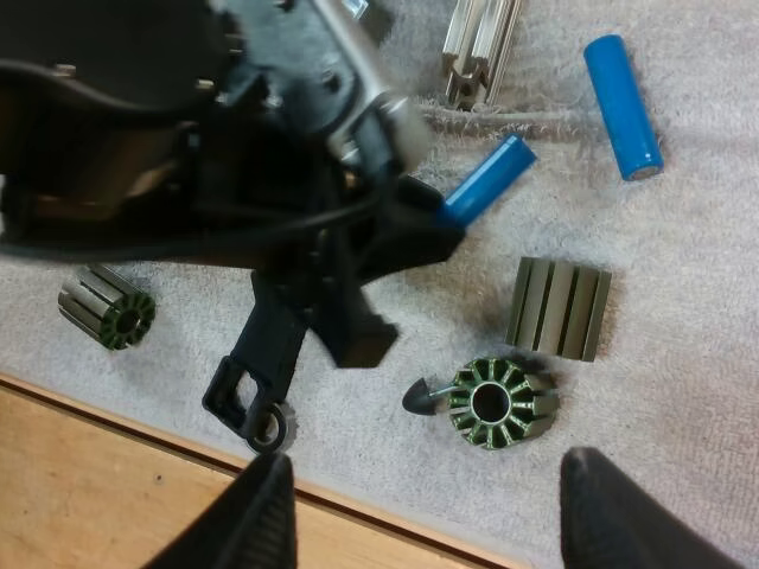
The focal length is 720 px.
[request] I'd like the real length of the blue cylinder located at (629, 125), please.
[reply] I make the blue cylinder located at (629, 125) about 6.6cm.
